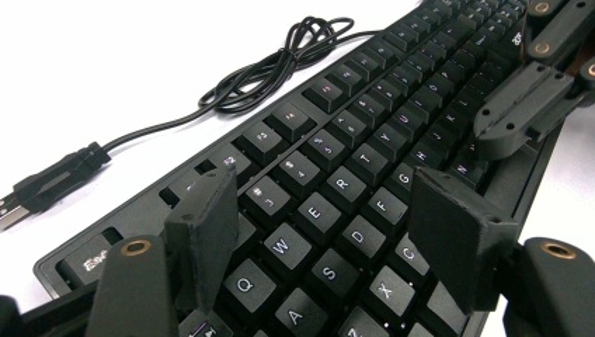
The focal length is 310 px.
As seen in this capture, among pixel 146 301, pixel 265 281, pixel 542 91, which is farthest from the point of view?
pixel 542 91

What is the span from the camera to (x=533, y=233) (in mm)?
156

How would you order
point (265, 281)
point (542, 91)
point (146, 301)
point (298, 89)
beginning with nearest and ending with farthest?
1. point (146, 301)
2. point (265, 281)
3. point (542, 91)
4. point (298, 89)

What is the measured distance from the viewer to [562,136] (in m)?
0.20

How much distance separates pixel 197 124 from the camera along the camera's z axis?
0.528ft

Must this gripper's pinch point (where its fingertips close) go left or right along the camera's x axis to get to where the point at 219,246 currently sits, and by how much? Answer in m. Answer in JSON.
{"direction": "left", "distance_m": 0.029}

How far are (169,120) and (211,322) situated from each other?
0.11m

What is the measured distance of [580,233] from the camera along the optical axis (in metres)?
0.16

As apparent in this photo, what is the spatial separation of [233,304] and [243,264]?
13 mm

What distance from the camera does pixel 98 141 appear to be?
146mm

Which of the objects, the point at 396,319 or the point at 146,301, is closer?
the point at 146,301

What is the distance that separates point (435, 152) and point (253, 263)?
0.10m

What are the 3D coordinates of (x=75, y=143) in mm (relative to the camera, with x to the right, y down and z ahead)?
(-105, -12, 143)

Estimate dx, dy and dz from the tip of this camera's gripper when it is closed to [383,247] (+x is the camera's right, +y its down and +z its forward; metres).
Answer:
(0.024, 0.024, 0.006)

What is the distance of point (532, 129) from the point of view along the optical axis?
0.13 metres

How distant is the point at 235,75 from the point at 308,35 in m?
0.07

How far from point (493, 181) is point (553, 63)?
0.06 m

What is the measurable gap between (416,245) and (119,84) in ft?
0.56

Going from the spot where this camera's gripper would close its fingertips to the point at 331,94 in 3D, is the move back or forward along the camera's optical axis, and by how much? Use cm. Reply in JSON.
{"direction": "forward", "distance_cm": 4.5}

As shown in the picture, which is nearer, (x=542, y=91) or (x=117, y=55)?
(x=542, y=91)

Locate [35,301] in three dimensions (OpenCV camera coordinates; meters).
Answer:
(-0.091, 0.046, 0.105)

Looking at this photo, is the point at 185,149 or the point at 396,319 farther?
the point at 185,149

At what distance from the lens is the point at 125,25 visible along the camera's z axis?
0.20m

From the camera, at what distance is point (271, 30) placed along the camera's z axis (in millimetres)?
223

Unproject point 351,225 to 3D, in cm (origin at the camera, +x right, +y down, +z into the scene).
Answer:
(2.1, 2.2, 12.0)

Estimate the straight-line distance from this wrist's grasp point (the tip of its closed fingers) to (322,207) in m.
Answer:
0.01

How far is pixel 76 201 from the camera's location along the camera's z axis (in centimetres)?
12.7
